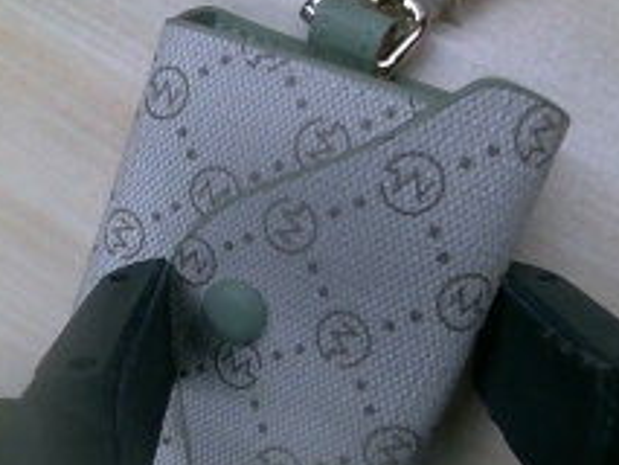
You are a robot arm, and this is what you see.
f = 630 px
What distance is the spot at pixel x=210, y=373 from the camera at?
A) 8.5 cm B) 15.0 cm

A) 8.5 cm

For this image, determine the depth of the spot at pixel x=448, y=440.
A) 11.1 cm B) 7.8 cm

A) 11.1 cm

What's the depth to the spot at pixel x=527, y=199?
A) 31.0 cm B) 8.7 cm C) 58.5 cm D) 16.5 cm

B) 8.7 cm

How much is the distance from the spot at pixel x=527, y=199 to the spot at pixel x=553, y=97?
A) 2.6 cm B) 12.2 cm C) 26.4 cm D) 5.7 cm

A) 2.6 cm

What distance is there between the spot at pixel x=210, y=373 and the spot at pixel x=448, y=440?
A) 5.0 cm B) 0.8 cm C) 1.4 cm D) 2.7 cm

A) 5.0 cm

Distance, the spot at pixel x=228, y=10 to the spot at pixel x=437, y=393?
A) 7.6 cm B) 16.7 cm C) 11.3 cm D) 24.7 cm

A) 7.6 cm

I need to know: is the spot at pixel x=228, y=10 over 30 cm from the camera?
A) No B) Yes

A) No

